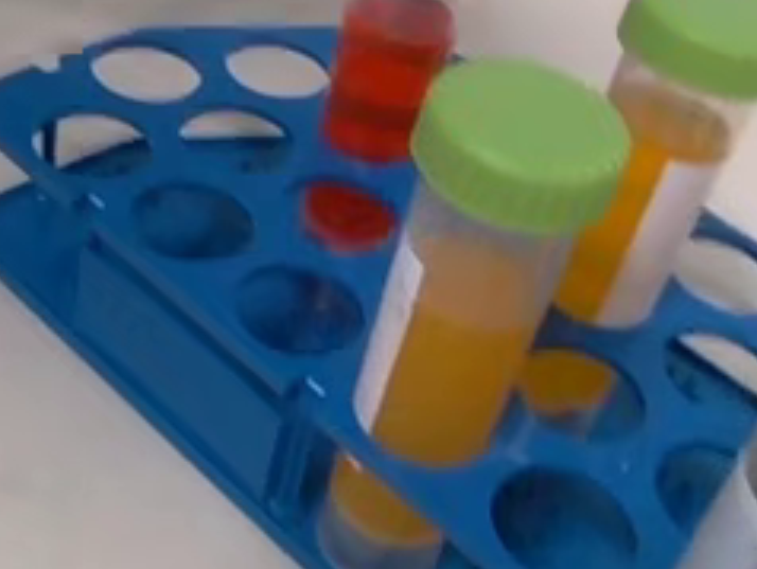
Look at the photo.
Operator: Between the green cap at pixel column 516, row 144 and the test tube at pixel column 707, row 49, which is further from where the shot was taken?
Robot: Farther: the test tube
Operator: 5 cm wide hole, the green cap at pixel column 516, row 144 pass or not
Answer yes or no.
Robot: Yes
